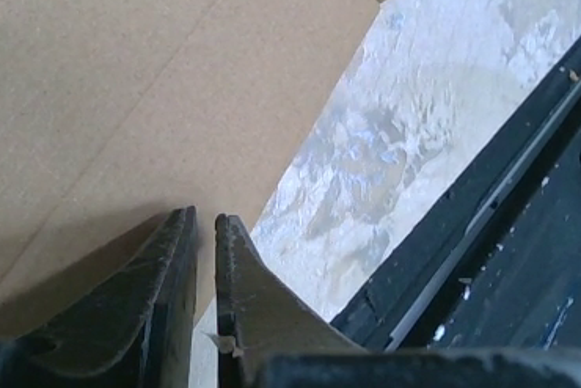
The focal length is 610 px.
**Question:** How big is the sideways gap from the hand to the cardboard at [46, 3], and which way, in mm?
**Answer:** Left 33 mm.

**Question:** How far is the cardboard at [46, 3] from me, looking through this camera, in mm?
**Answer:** About 130 mm.

